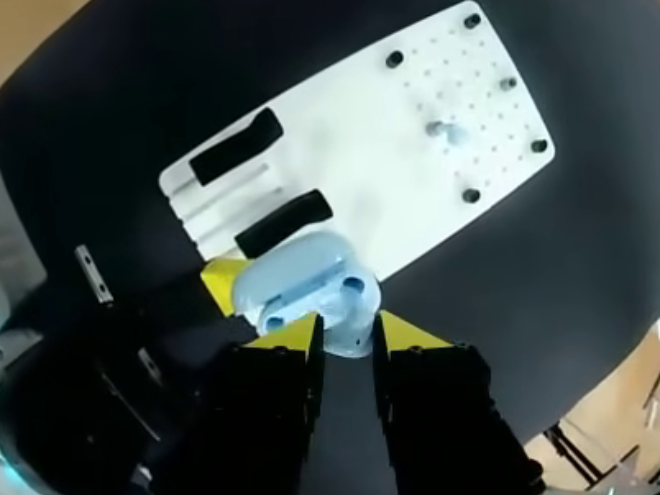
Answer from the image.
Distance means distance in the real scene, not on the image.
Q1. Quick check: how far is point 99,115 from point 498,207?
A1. My estimate is 34.6 centimeters.

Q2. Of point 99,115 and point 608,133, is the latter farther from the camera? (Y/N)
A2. Y

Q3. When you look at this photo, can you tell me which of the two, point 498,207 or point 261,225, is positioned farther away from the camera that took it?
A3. The farther one is point 498,207.

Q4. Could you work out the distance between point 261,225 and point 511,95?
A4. Around 22.7 centimeters.

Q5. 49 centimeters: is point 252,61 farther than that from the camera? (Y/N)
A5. N

